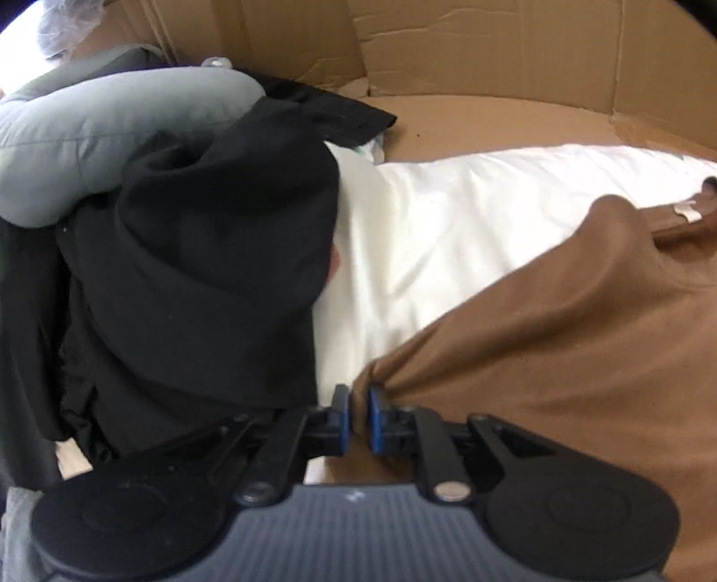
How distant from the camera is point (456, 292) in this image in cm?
16.7

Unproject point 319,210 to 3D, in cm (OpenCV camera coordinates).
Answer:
(-1.8, -5.0, 15.3)

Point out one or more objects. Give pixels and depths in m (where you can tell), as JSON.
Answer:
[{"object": "brown sweatshirt", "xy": [560, 336], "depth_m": 0.148}, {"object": "grey padded garment", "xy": [90, 134]}, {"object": "white sheet", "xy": [426, 233], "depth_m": 0.182}]

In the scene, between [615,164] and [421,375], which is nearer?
[421,375]

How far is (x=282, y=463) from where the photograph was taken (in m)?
0.070

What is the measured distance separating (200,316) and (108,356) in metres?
0.063

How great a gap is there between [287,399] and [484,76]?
35.9cm

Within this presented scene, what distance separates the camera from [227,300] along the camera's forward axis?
13.3cm

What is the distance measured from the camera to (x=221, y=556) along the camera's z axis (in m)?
0.041

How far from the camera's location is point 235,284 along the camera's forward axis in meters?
0.136

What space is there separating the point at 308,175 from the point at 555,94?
0.317 meters

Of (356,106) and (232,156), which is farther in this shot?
(356,106)

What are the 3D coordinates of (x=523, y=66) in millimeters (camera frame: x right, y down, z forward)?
(174, -260, 240)

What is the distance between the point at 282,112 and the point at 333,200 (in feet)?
0.173

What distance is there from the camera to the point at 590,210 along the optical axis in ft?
0.533

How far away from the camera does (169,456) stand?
0.068 meters

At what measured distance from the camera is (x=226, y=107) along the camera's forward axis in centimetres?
17.2
